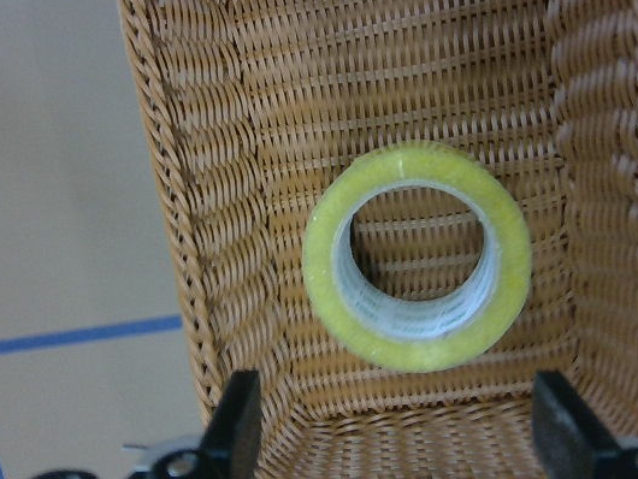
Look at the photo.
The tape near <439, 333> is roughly 11.3 centimetres across.
